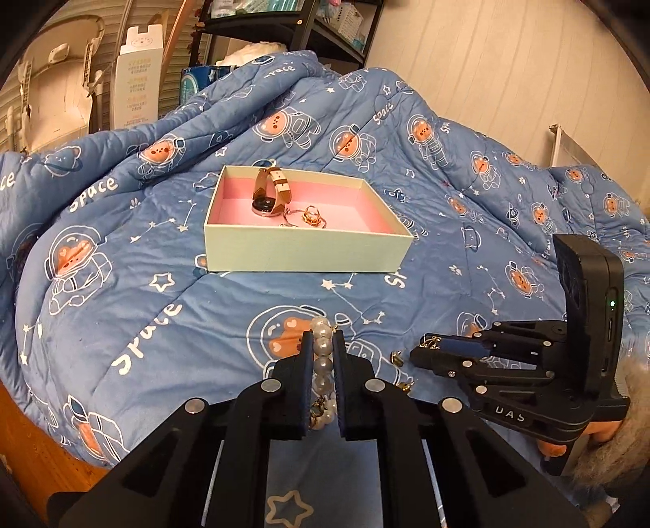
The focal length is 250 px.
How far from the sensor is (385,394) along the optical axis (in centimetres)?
7.4

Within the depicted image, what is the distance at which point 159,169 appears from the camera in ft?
0.893

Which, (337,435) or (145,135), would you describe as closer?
(337,435)

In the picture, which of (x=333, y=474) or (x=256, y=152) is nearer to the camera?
(x=333, y=474)

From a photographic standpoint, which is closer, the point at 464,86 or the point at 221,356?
the point at 221,356

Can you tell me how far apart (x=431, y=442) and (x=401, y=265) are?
9.41 inches

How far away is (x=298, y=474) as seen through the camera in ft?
0.344

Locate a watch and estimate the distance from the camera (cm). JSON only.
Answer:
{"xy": [266, 195], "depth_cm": 32.4}

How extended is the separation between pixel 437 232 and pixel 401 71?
49.47 inches

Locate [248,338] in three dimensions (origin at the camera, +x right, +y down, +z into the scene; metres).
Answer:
(-0.054, 0.046, 0.167)

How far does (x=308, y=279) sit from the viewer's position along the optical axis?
0.231 m

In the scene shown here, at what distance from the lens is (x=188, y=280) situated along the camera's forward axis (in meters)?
0.190

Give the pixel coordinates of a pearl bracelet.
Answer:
[323,347]

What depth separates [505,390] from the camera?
105mm

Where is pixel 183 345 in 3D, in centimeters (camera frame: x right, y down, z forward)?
(-9.6, 4.9, 14.5)

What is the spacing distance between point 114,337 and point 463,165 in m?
0.682

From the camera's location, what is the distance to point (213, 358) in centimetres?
14.8

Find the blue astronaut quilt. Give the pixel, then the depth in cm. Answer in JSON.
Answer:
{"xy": [122, 284], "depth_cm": 15.8}

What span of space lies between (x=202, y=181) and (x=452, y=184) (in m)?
0.546

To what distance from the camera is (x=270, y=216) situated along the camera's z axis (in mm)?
297

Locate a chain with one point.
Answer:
(311, 215)
